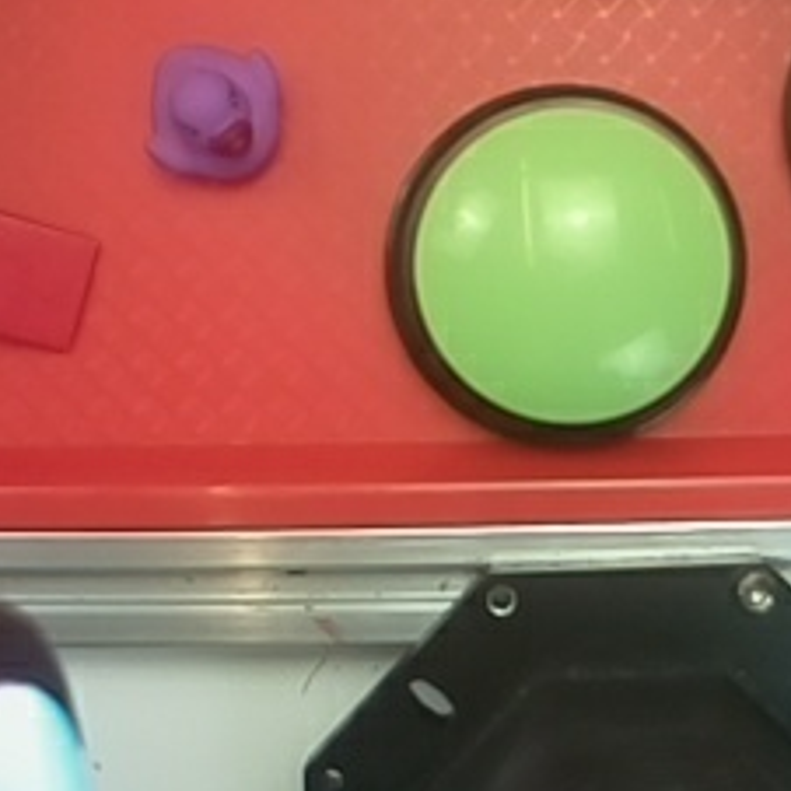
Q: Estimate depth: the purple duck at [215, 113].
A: The depth is 26.4 cm.
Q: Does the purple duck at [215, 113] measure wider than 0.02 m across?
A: Yes
